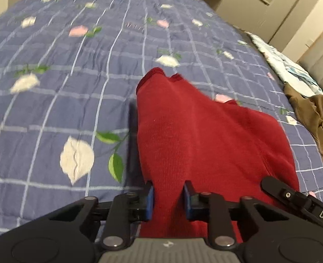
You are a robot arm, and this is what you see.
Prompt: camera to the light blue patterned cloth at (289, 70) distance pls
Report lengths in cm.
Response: roughly 90.4 cm

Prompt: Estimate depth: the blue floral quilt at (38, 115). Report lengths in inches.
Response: roughly 8.2 in

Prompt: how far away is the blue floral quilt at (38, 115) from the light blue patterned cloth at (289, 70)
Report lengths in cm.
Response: roughly 120.2 cm

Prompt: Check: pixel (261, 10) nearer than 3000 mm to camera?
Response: yes

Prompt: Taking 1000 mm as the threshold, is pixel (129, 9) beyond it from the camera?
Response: no

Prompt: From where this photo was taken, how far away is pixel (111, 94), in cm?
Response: roughly 27.8 cm

